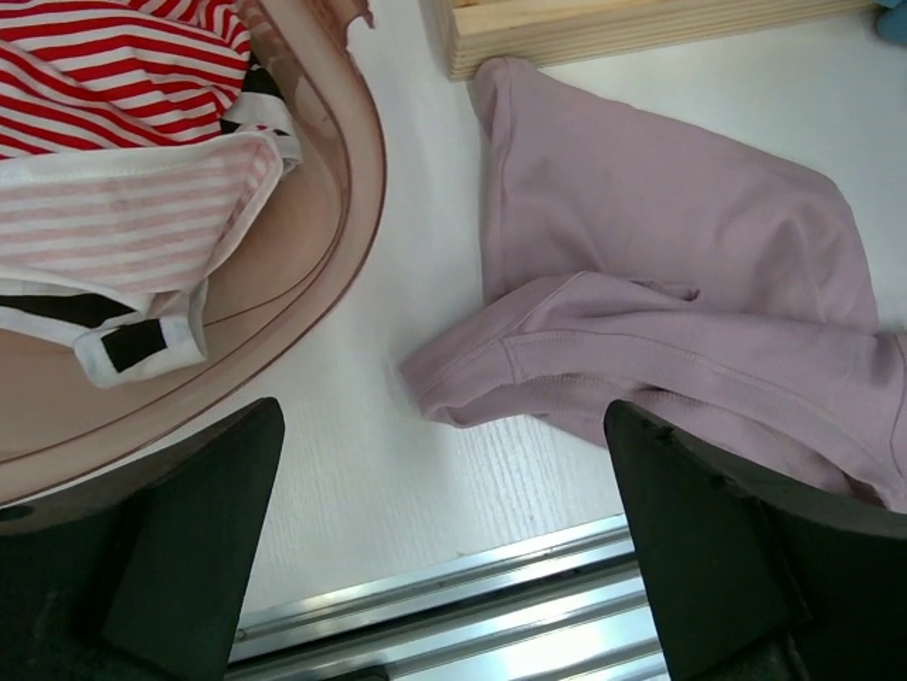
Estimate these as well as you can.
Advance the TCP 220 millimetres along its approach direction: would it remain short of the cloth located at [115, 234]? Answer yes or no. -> no
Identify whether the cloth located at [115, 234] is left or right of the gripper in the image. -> left
